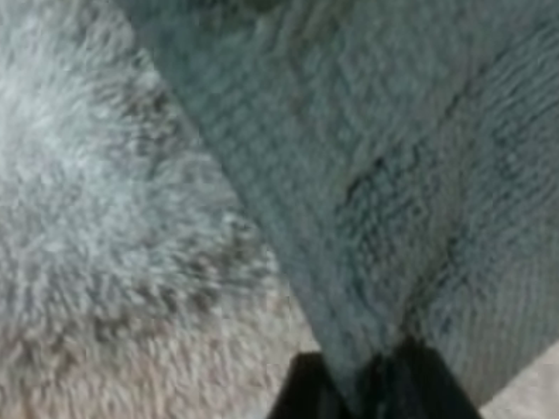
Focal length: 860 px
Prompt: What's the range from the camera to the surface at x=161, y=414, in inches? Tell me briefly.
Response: Measured from the camera, the surface at x=161, y=414 is 6.5 in away.

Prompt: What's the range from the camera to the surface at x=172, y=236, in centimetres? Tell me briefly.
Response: Along the camera's viewing axis, the surface at x=172, y=236 is 16.1 cm out.

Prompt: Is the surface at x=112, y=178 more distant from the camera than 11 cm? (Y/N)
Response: Y

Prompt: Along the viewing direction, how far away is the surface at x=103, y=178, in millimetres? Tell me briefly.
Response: Along the camera's viewing axis, the surface at x=103, y=178 is 156 mm out.

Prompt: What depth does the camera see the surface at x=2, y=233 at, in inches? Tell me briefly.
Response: The surface at x=2, y=233 lies at roughly 6.0 in from the camera.

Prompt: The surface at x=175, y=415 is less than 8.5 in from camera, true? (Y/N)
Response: Y

